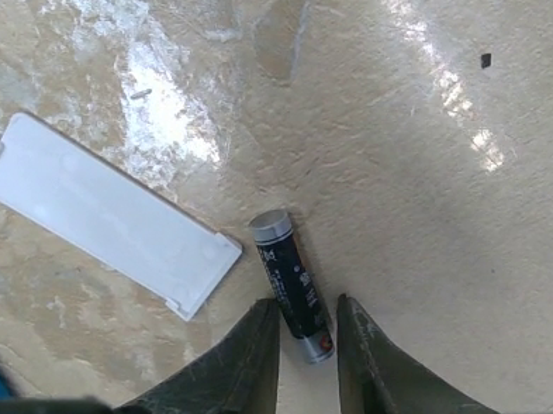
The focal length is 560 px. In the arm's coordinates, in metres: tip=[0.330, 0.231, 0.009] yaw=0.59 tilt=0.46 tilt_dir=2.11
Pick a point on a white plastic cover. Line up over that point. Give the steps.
White plastic cover: at (44, 176)
Going straight down, the gripper lands at: (305, 308)
Gap right in the image ≈ -0.063 m
Gap up in the image ≈ 0.037 m
Image right, in the arm's axes = (cos(yaw), sin(yaw)) = (cos(0.59), sin(0.59)) = (0.831, 0.556)
Image up, in the arm's axes = (-sin(yaw), cos(yaw)) = (-0.556, 0.831)
Move = gap right × image right + gap up × image up = -0.063 × (0.831, 0.556) + 0.037 × (-0.556, 0.831) = (-0.073, -0.004) m
Goal = tip + move = (0.330, 0.231) + (-0.073, -0.004) = (0.257, 0.227) m
Length of the move = √((-0.073)² + (-0.004)²) = 0.073 m
Lined up before moving (within 0.02 m)? 0.073 ≥ 0.02, so no
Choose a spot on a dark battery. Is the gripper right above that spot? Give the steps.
Dark battery: at (273, 230)
Going straight down, the gripper lands at: (305, 308)
Gap right in the image ≈ -0.008 m
Gap up in the image ≈ 0.024 m
Image right, in the arm's axes = (cos(yaw), sin(yaw)) = (cos(0.59), sin(0.59)) = (0.831, 0.556)
Image up, in the arm's axes = (-sin(yaw), cos(yaw)) = (-0.556, 0.831)
Move = gap right × image right + gap up × image up = -0.008 × (0.831, 0.556) + 0.024 × (-0.556, 0.831) = (-0.020, 0.015) m
Goal = tip + move = (0.330, 0.231) + (-0.020, 0.015) = (0.310, 0.246) m
Length of the move = √((-0.020)² + 0.015²) = 0.025 m
Lined up (within 0.02 m)? 0.025 ≥ 0.02, so no
